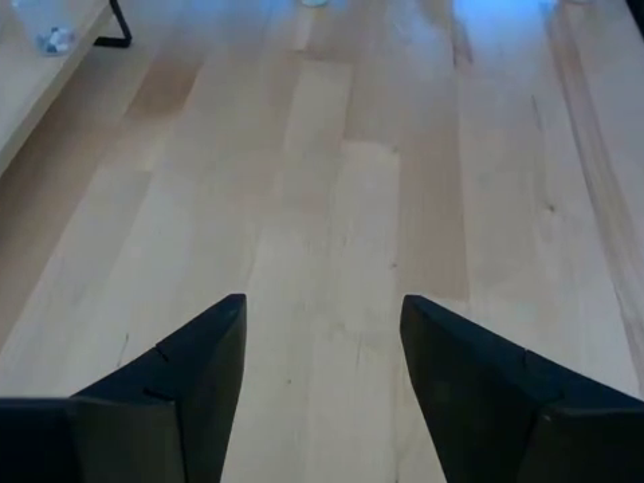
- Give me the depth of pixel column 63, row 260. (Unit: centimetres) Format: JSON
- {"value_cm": 28.2}
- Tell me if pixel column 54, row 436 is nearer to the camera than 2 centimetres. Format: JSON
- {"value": false}
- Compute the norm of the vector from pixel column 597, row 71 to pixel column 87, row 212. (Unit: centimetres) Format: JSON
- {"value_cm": 46.5}
